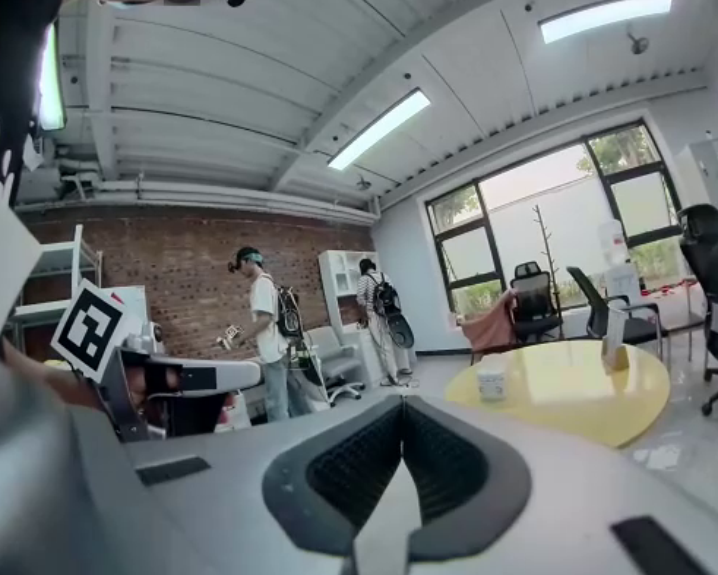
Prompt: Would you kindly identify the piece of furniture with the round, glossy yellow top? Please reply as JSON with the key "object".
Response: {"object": "table"}

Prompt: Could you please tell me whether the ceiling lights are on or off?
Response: They are on

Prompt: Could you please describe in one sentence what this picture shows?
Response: A wide-angle view past a gripper shows a room with a brick wall, large windows, office chairs, a yellow table and two people wearing backpacks.

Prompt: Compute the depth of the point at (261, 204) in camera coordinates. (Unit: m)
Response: The depth is 2.70 m.

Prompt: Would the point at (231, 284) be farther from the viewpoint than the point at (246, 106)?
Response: Yes.

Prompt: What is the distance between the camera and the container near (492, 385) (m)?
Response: Roughly 0.44 m.

